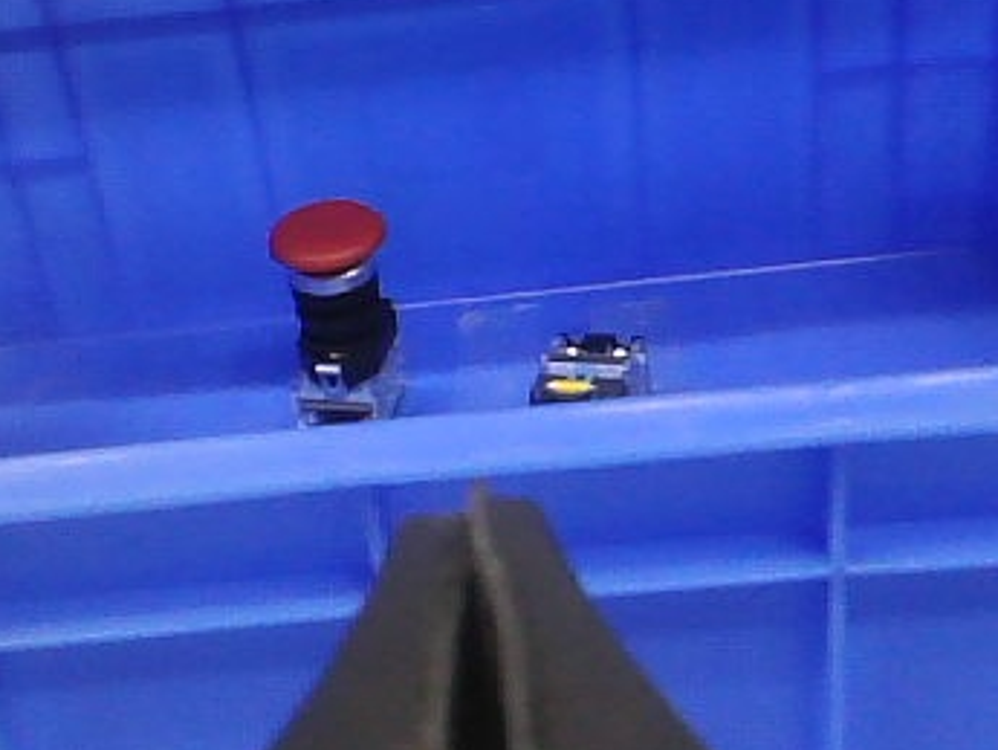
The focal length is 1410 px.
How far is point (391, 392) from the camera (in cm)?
47.6
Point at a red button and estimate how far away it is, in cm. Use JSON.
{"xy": [331, 236], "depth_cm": 44.5}
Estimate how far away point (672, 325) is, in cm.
50.5
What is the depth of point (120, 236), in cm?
52.4
